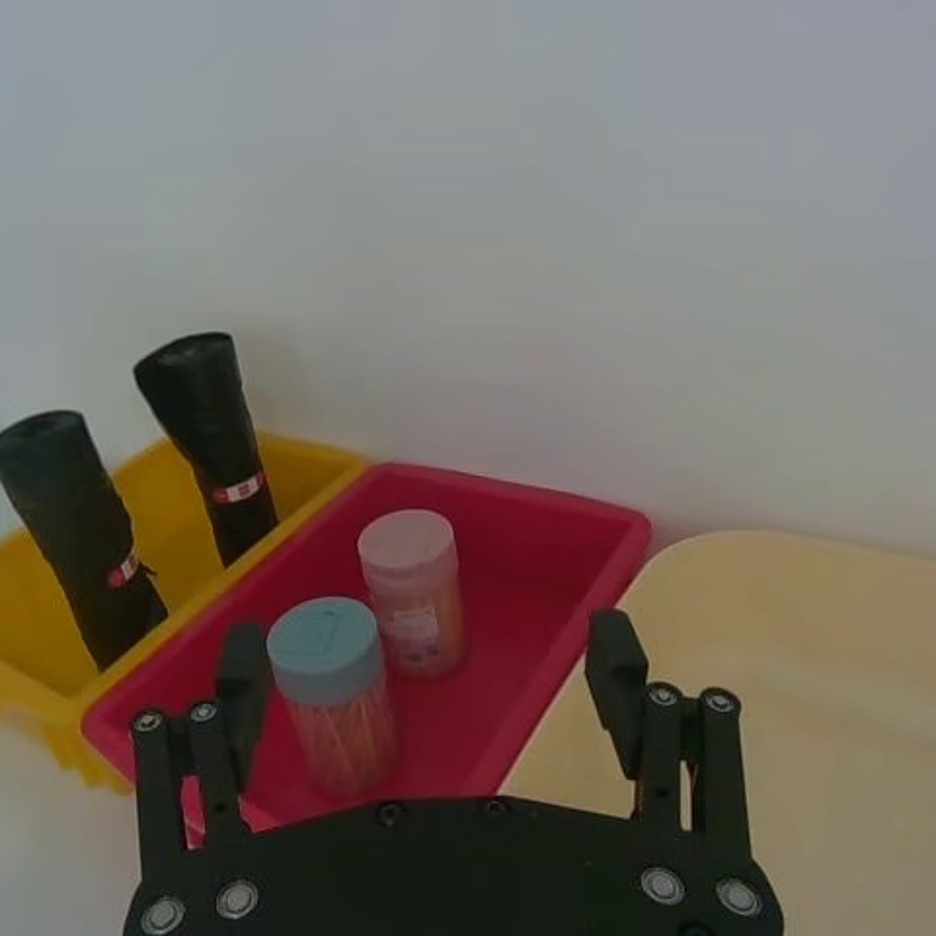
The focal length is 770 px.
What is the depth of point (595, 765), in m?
0.320
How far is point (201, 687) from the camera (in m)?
0.377
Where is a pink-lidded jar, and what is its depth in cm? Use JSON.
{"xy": [408, 556], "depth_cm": 37.8}
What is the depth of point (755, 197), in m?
0.309
